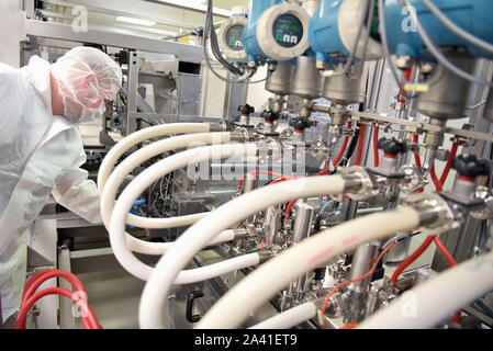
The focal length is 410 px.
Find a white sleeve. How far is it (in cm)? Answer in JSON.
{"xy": [79, 194], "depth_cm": 161.8}
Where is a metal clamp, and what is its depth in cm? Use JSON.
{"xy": [435, 212], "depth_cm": 73.8}
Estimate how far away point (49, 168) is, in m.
1.403
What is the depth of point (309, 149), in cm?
114.0
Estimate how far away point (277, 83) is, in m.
1.192
